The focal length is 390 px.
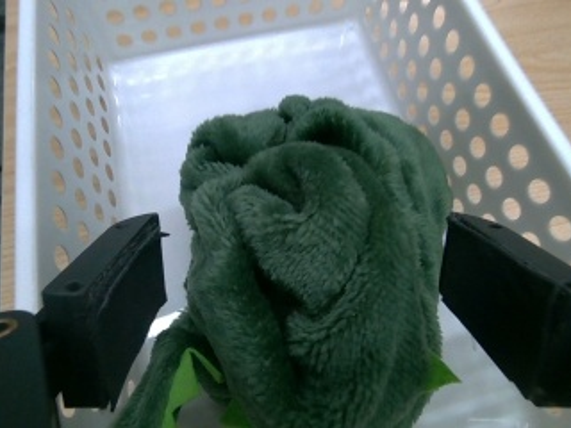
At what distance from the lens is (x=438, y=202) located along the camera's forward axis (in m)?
0.166

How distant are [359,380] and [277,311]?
2.2cm

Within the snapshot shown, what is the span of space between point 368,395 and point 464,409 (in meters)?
0.113

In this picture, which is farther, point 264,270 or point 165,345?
point 165,345

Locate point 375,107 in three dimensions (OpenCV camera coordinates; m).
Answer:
(0.050, -0.059, 0.219)

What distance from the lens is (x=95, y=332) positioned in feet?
0.207

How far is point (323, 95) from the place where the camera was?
22.2 centimetres

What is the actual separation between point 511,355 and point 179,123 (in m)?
0.185

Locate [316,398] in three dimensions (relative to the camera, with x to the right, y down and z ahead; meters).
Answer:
(0.006, 0.037, 0.078)

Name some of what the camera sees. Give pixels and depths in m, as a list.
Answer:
- basket wall (473,134): 0.161 m
- cloth (313,259): 0.083 m

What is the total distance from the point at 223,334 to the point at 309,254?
26 mm

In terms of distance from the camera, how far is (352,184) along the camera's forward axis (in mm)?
90

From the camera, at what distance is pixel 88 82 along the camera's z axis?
7.11 inches

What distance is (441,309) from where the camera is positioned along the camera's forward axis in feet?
0.585

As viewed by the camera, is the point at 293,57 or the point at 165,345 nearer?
the point at 165,345

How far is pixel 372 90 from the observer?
0.224 metres

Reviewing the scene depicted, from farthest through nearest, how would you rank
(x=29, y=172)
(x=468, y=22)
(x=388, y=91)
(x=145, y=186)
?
(x=388, y=91), (x=145, y=186), (x=468, y=22), (x=29, y=172)

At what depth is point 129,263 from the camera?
7.6 cm
